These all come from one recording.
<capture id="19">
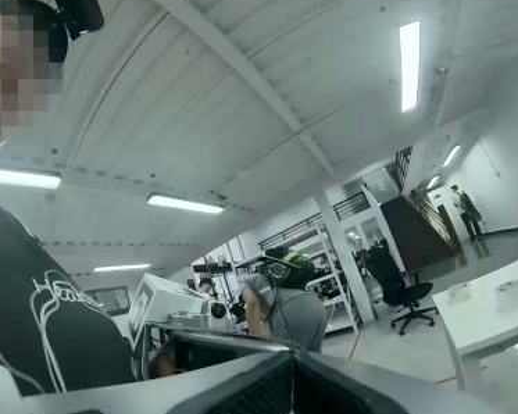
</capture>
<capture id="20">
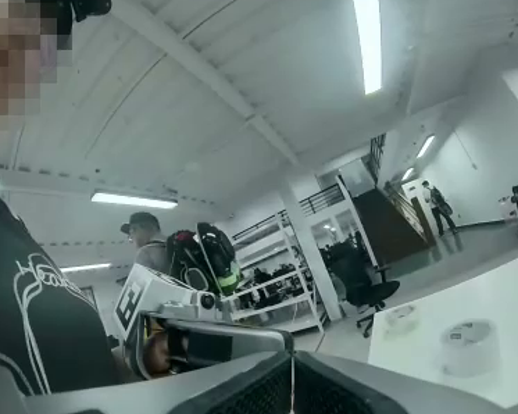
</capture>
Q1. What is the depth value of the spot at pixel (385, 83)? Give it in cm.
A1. The distance between the lens and the spot at pixel (385, 83) is 204 centimeters.

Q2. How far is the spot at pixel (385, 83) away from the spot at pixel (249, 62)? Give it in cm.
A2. Taking depth into account, the spot at pixel (385, 83) and the spot at pixel (249, 62) are 161 centimeters apart.

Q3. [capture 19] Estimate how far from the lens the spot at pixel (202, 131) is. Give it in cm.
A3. The depth of the spot at pixel (202, 131) is 193 centimeters.

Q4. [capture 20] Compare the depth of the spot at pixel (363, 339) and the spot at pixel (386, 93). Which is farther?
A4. Of the spot at pixel (363, 339) and the spot at pixel (386, 93), the one sitting further away is the spot at pixel (386, 93).

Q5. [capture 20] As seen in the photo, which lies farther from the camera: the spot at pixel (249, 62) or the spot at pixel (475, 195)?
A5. Between the spot at pixel (249, 62) and the spot at pixel (475, 195), the greater distance from the camera belongs to the spot at pixel (475, 195).

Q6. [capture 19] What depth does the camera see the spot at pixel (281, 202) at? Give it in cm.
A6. The distance from the camera to the spot at pixel (281, 202) is 357 centimeters.

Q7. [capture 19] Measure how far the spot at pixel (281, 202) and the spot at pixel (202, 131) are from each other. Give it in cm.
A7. The 3D distance between the spot at pixel (281, 202) and the spot at pixel (202, 131) comes to 197 centimeters.

